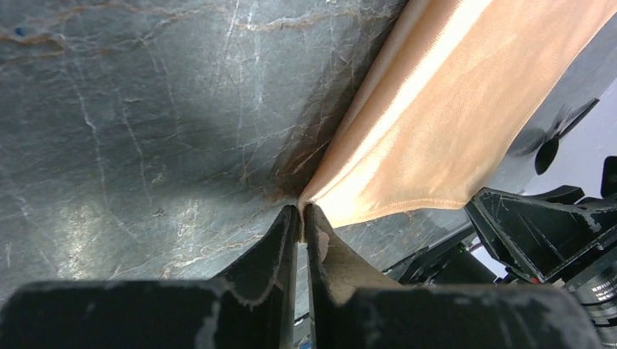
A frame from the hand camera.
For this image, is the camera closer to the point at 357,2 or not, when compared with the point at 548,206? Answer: yes
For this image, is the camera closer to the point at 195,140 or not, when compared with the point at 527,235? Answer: yes
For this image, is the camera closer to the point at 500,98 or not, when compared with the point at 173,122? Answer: no
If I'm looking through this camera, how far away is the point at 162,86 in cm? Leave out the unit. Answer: 8.6
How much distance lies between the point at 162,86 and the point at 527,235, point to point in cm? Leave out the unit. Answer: 30.0
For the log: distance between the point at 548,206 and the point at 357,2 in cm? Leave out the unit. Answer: 26.4
